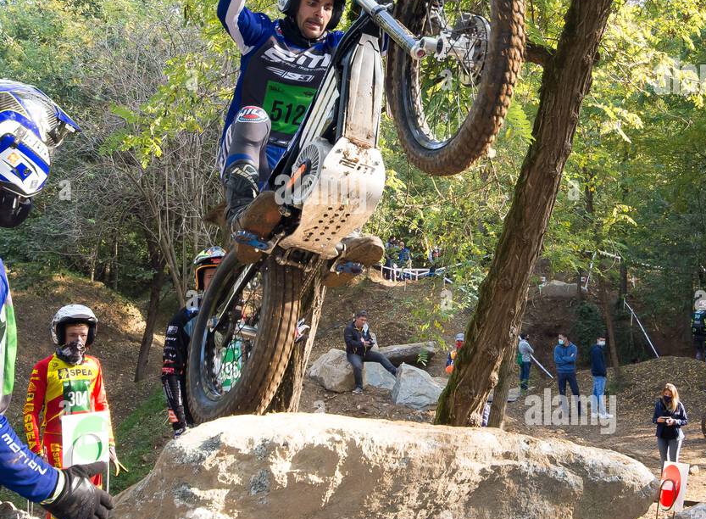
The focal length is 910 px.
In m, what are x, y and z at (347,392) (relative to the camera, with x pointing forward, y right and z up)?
(19.69, -0.13, -2.86)

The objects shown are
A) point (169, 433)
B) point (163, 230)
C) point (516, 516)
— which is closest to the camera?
point (516, 516)

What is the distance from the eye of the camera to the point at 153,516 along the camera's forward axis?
339cm

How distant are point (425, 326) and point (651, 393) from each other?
11667 millimetres

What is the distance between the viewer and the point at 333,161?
469 cm

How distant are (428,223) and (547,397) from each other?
12.5m

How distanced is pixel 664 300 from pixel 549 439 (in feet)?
74.8

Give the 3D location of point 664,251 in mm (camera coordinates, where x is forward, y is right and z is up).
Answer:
(25221, 8525, 230)

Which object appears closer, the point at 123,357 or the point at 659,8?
the point at 659,8

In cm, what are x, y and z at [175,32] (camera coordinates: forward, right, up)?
(2052, -406, 520)

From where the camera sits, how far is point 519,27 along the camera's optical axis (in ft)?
13.2

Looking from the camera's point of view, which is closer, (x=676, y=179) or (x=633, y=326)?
(x=676, y=179)

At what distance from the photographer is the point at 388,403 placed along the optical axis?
19.0 meters

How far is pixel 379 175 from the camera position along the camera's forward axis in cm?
488

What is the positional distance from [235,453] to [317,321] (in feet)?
9.55

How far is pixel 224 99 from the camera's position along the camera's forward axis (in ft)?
34.7

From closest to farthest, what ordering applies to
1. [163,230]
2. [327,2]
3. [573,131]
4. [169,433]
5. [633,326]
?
[327,2], [573,131], [169,433], [163,230], [633,326]

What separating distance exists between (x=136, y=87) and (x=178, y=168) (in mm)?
2064

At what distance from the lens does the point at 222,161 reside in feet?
18.0

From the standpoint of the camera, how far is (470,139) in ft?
13.8

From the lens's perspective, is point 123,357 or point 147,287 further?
point 147,287

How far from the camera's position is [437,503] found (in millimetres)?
4037

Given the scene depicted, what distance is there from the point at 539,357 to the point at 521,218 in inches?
871
